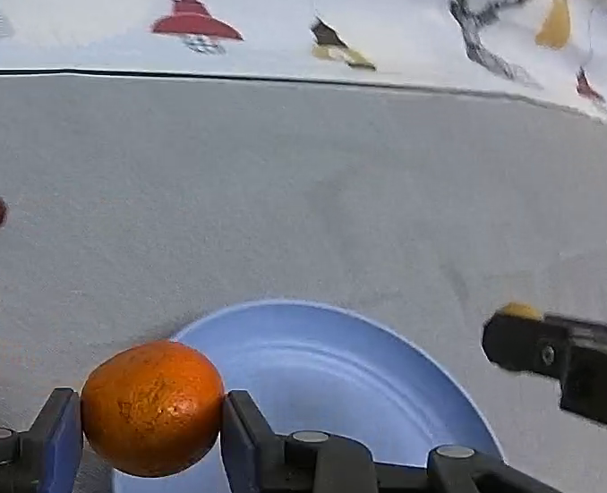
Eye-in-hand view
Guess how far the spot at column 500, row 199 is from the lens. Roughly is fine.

53 centimetres.

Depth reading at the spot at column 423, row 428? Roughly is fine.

33 centimetres.

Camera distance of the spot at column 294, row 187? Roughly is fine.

43 centimetres.

